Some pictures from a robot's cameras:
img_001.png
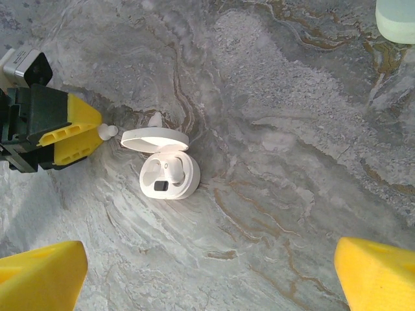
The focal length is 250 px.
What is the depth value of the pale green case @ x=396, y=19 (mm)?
The pale green case @ x=396, y=19 has a depth from the camera of 140 millimetres.
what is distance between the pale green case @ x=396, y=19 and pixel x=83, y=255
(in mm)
The straight-line distance between the pale green case @ x=396, y=19 and pixel x=83, y=255 is 195 millimetres.
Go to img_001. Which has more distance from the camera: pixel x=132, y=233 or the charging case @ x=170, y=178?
Measured from the camera, the farther of the charging case @ x=170, y=178 and pixel x=132, y=233 is pixel x=132, y=233.
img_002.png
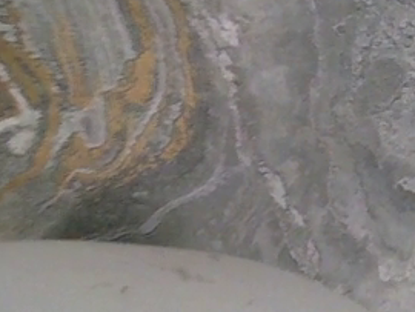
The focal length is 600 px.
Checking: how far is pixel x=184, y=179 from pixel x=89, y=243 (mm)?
Measured in 3D, the distance from pixel x=184, y=179 to pixel x=89, y=243 is 23 millimetres.
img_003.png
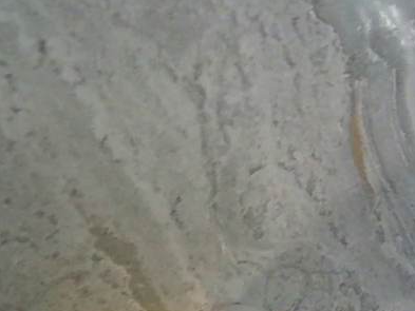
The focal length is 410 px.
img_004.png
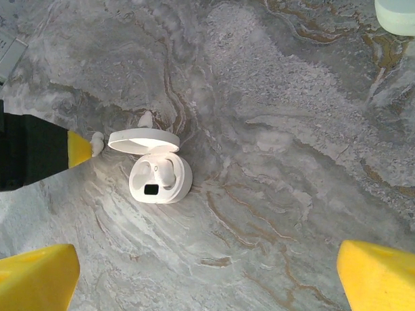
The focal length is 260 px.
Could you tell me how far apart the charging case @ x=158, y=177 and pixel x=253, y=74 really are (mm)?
The vector from the charging case @ x=158, y=177 to pixel x=253, y=74 has a length of 108 millimetres.
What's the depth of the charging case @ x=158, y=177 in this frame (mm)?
The camera is separated from the charging case @ x=158, y=177 by 197 millimetres.
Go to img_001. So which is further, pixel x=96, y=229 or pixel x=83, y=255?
Of pixel x=96, y=229 and pixel x=83, y=255, the more remote from the camera is pixel x=96, y=229.
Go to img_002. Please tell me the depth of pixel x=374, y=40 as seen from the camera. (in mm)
From the look of it, pixel x=374, y=40 is 131 millimetres from the camera.
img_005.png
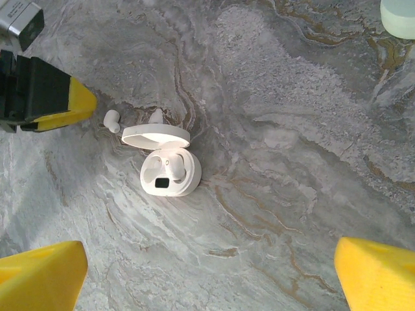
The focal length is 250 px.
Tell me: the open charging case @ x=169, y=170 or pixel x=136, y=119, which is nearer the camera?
The nearer to the camera, of the open charging case @ x=169, y=170 and pixel x=136, y=119, is the open charging case @ x=169, y=170.
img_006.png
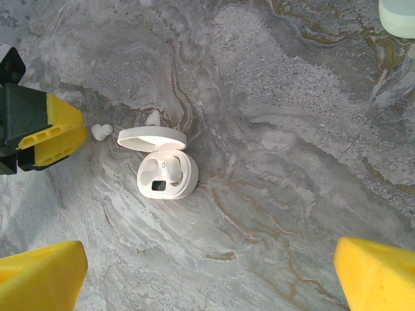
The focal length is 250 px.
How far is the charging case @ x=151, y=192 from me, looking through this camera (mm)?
The charging case @ x=151, y=192 has a depth from the camera of 210 millimetres.
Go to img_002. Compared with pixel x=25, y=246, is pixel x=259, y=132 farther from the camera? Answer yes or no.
Yes.
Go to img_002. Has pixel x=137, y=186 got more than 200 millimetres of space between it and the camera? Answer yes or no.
No.
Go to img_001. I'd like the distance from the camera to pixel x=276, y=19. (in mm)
The photo places pixel x=276, y=19 at a depth of 214 millimetres.
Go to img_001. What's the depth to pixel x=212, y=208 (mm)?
In camera coordinates, pixel x=212, y=208 has a depth of 200 millimetres.
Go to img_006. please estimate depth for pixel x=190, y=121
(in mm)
Measured from the camera, pixel x=190, y=121 is 231 millimetres away.
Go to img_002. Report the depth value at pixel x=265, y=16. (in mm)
Seen from the camera, pixel x=265, y=16 lies at a depth of 118 millimetres.
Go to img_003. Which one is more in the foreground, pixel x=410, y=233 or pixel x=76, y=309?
Of pixel x=410, y=233 and pixel x=76, y=309, the lower depth value goes to pixel x=76, y=309.
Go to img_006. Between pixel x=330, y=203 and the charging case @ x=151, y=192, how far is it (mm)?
Measured point to point, the charging case @ x=151, y=192 and pixel x=330, y=203 are 135 millimetres apart.
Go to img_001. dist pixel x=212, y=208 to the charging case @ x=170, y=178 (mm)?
As the crow flies, pixel x=212, y=208 to the charging case @ x=170, y=178 is 41 millimetres.
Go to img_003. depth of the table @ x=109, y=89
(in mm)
The scene depth at the table @ x=109, y=89 is 73 millimetres.
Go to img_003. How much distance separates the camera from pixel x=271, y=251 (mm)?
From the look of it, pixel x=271, y=251 is 93 millimetres from the camera.
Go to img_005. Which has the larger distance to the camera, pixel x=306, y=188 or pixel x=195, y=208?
Between pixel x=306, y=188 and pixel x=195, y=208, the one lying at greater depth is pixel x=195, y=208.
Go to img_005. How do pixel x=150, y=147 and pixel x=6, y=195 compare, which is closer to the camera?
The nearer to the camera, of pixel x=150, y=147 and pixel x=6, y=195, is pixel x=150, y=147.
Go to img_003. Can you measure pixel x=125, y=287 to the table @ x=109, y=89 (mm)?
Taking depth into account, pixel x=125, y=287 and the table @ x=109, y=89 are 40 millimetres apart.
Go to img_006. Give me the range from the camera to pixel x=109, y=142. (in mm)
From the look of it, pixel x=109, y=142 is 292 millimetres from the camera.
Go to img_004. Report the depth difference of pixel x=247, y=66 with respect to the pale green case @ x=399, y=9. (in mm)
Relative to the pale green case @ x=399, y=9, pixel x=247, y=66 is further back by 73 millimetres.
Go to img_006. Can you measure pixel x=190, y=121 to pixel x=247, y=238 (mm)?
The direct distance between pixel x=190, y=121 and pixel x=247, y=238 works out to 113 millimetres.
